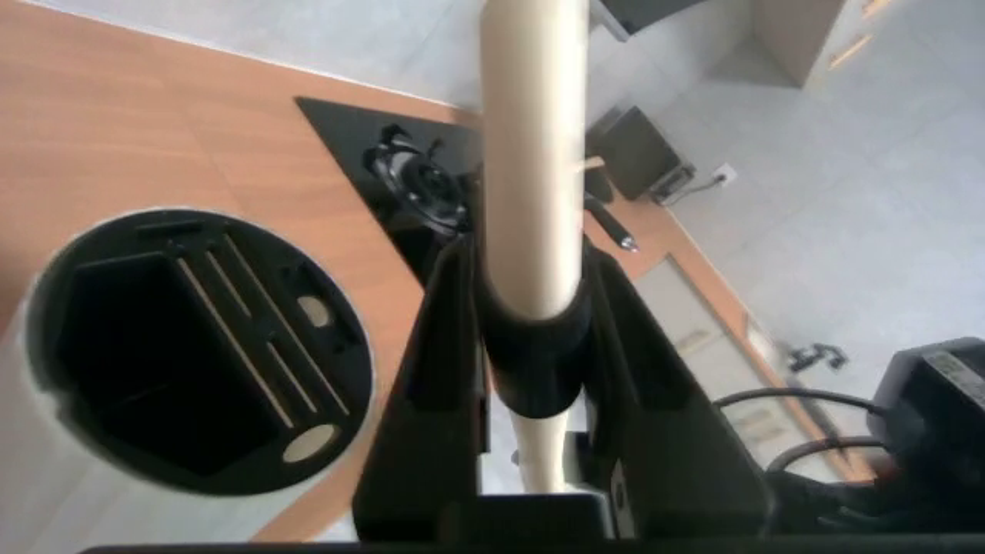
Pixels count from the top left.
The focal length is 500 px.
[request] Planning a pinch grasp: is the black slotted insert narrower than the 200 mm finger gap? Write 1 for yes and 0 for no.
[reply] 1
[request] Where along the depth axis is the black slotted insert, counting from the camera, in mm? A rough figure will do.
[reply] approximately 201 mm
